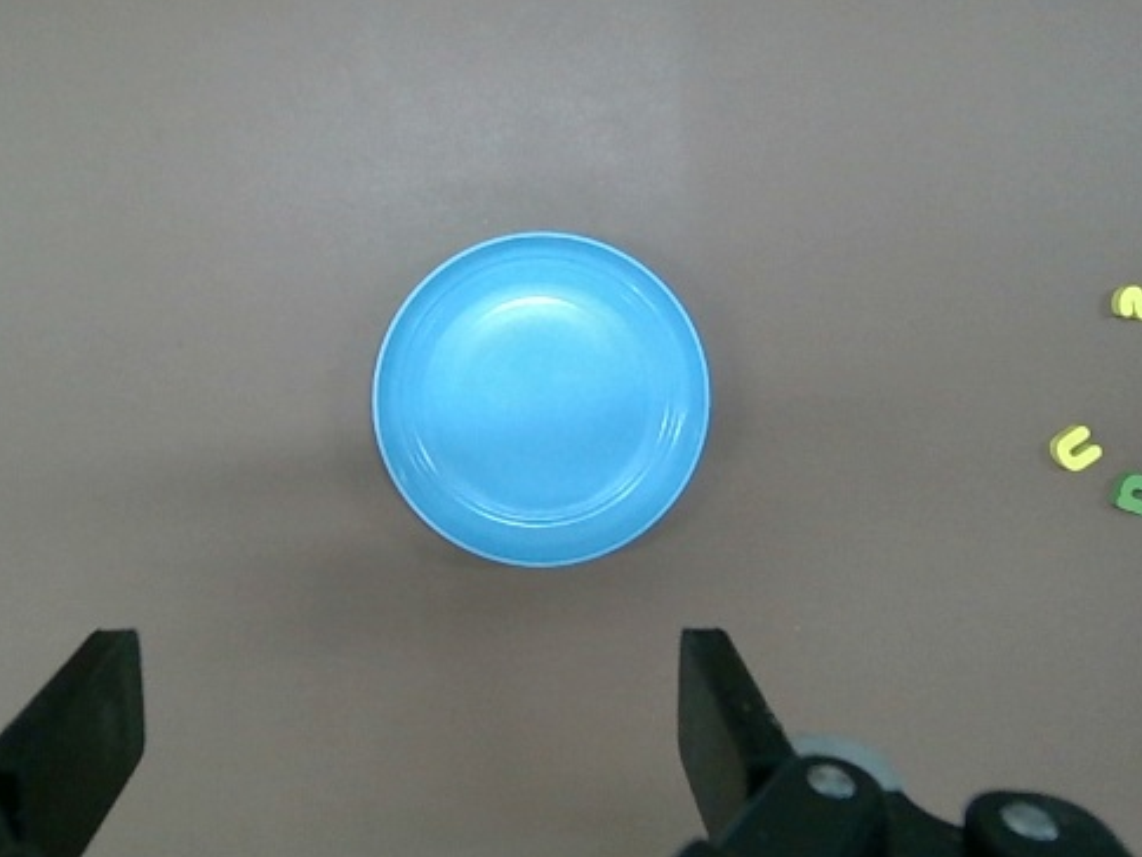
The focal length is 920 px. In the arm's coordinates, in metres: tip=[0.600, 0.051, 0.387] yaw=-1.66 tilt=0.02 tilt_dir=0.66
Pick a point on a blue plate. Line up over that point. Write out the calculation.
Blue plate: at (540, 370)
Spot straight below the gripper: (465, 362)
Offset right in the image ≈ 0.045 m
Offset up in the image ≈ -0.006 m
Image right, in the arm's axes = (cos(yaw), sin(yaw)) = (cos(-1.66), sin(-1.66)) = (-0.089, -0.996)
Image up, in the arm's axes = (-sin(yaw), cos(yaw)) = (0.996, -0.089)
Move = offset right × image right + offset up × image up = 0.045 × (-0.089, -0.996) + (-0.006) × (0.996, -0.089) = (-0.010, -0.044) m
Goal = tip + move = (0.600, 0.051) + (-0.010, -0.044) = (0.590, 0.007) m
Length of the move = √((-0.010)² + (-0.044)²) = 0.045 m
Lined up already (within 0.02 m)? 0.045 ≥ 0.02, so no
